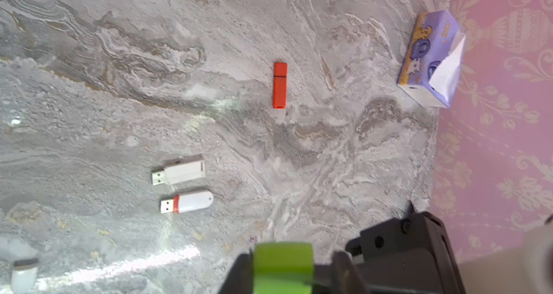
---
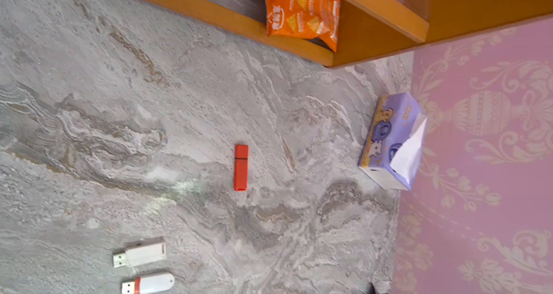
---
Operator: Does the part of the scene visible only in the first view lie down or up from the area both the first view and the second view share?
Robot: down
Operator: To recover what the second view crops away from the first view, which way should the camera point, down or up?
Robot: down
